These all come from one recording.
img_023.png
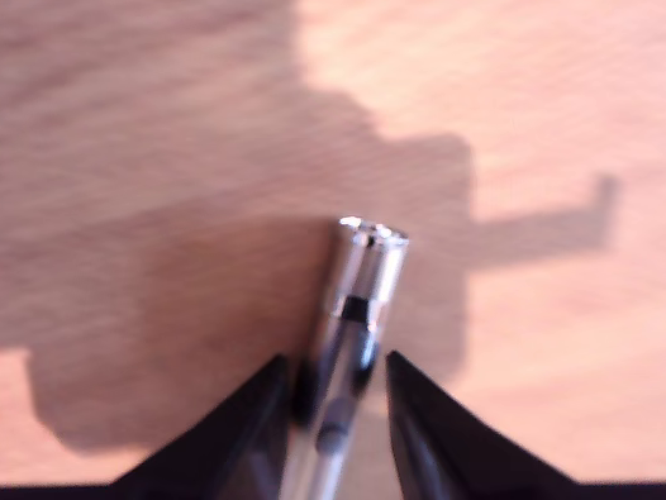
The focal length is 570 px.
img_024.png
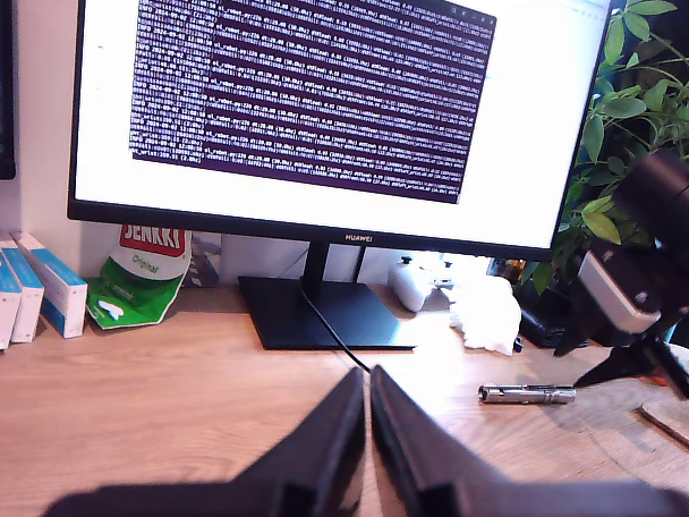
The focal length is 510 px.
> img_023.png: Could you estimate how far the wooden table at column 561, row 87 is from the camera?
roughly 14.2 centimetres
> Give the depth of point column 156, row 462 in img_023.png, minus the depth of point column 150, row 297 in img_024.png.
-46.8 centimetres
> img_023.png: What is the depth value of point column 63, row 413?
roughly 14.3 centimetres
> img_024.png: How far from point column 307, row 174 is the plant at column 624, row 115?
roughly 42.0 centimetres
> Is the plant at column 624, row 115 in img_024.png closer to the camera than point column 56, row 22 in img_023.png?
no
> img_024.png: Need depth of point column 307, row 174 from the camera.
roughly 52.2 centimetres
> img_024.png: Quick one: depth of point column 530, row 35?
roughly 57.1 centimetres
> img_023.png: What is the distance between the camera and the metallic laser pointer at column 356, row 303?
roughly 13.4 centimetres
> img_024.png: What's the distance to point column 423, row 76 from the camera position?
roughly 53.8 centimetres
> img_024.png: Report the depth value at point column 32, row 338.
roughly 46.2 centimetres
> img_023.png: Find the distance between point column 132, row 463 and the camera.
roughly 15.0 centimetres
